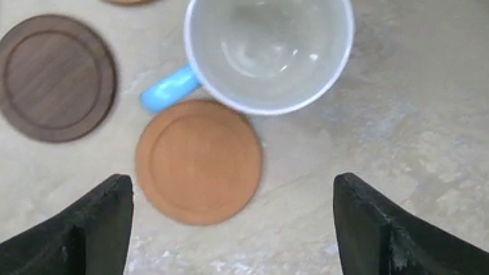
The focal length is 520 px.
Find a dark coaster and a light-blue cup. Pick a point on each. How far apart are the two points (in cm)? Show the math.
Dark coaster: at (51, 71), depth ≈ 36.1 cm
Light-blue cup: at (270, 15), depth ≈ 34.5 cm
Offset in the image plane ≈ 15.7 cm
Depth offset = 36.1 − 34.5 = 1.6 cm
Distance = √(offset in the image plane² + depth offset²) = √(15.7² + 1.6²) = 15.8 cm
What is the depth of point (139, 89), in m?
0.367
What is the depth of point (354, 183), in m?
0.131
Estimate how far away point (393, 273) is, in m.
0.092
